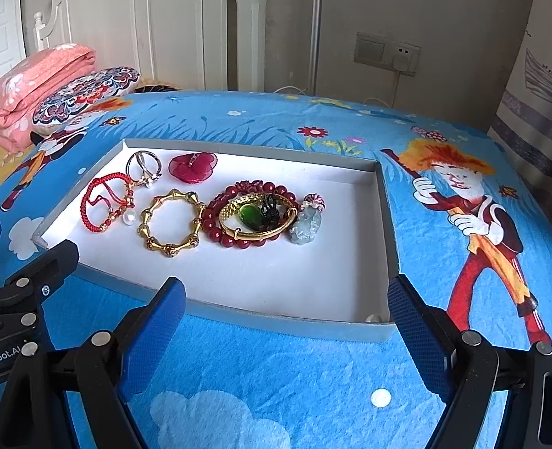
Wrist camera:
In this image, the depth of the surface at (332, 197) is roughly 26.1 centimetres.
From the lens, the surface at (436, 269) is about 20.6 centimetres away.
The image puts the surface at (323, 304) at a depth of 18.6 centimetres.
The distance between the camera and the surface at (394, 257) comes out to 17.9 centimetres.
Along the camera's viewing axis, the surface at (517, 133) is 35.0 centimetres out.
